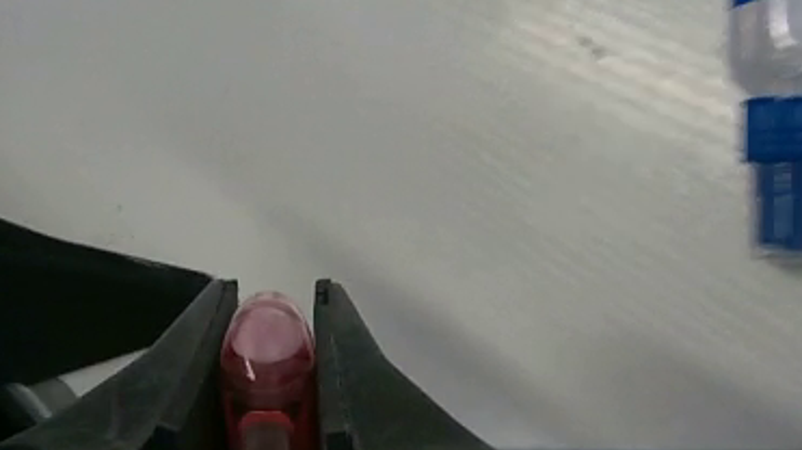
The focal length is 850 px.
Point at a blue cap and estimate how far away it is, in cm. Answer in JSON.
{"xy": [792, 130], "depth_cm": 20.5}
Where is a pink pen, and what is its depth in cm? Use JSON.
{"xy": [269, 351], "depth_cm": 10.9}
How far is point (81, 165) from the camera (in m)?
0.40
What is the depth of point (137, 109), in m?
0.38
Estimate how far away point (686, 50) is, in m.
0.24
